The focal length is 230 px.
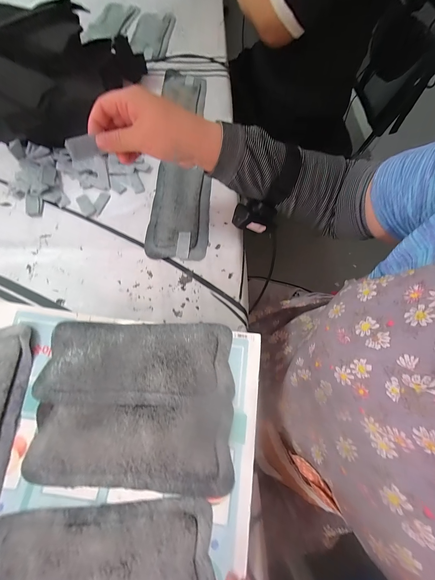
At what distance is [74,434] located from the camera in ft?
0.87

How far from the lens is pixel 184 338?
296 millimetres

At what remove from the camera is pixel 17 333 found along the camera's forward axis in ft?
0.95

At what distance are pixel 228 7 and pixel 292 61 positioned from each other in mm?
303

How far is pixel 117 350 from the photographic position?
29.4 centimetres

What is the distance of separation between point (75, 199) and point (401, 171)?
47.3cm

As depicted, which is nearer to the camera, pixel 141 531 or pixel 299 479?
pixel 141 531

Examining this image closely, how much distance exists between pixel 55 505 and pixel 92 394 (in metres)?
0.11

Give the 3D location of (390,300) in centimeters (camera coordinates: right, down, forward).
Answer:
(16.1, 0.9, 21.7)

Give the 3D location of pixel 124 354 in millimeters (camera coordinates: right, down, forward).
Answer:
(-116, 81, 291)

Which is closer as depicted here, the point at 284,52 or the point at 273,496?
the point at 273,496

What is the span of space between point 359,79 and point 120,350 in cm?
136.4

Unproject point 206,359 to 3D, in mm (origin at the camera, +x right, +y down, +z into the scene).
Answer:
(-13, 85, 286)

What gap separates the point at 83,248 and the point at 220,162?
0.25 meters

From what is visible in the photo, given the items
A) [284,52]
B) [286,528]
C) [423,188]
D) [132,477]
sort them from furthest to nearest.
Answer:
[284,52] > [286,528] > [132,477] > [423,188]

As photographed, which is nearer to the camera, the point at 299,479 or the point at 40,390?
the point at 40,390

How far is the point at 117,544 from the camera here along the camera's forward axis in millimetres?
232

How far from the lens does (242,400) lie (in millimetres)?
276

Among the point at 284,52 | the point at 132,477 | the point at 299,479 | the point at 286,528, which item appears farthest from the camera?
the point at 284,52

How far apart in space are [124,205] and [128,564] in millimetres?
458

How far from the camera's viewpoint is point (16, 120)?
1.313 ft

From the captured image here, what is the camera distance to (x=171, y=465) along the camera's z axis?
254 mm

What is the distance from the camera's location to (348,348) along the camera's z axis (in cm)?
24.0
